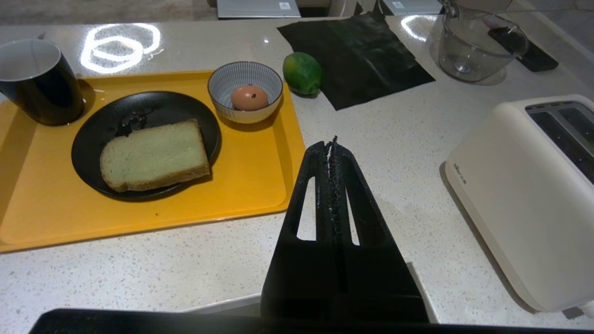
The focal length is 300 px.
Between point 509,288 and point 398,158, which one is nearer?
point 509,288

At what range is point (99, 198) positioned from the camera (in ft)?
1.298

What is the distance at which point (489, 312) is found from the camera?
0.365 meters

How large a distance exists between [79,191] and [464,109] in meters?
0.662

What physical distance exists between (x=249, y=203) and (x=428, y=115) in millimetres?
373

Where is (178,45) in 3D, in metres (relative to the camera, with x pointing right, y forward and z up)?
(-0.244, 0.602, 0.241)

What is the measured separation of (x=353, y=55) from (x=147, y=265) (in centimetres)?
54.5

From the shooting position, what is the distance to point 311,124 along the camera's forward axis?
51.4 cm

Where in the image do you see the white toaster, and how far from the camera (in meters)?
(525, 195), 0.333 meters

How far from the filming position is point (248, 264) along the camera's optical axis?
367mm

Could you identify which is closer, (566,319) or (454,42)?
(566,319)

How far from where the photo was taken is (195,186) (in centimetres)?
42.1

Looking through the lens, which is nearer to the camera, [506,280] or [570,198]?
[570,198]

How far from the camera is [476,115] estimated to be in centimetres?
57.7

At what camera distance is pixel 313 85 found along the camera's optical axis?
523mm

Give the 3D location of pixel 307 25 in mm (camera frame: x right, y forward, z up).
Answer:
(19, 696, 326)

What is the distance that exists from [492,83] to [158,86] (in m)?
0.681

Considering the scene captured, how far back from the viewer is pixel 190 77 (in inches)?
21.16
